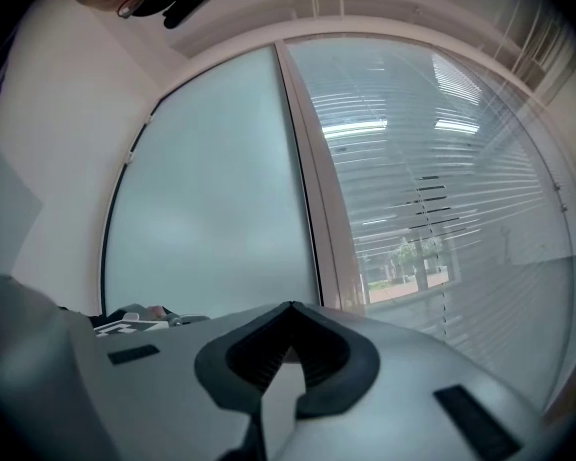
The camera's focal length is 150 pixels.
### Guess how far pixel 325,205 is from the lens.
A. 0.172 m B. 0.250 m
B.

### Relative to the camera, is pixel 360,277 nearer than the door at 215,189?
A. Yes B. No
A.

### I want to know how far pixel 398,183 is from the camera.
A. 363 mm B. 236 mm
B.

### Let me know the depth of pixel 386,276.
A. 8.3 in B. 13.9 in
A.

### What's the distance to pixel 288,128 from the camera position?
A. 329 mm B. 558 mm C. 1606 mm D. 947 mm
A.

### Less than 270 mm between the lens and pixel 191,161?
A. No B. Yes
A.

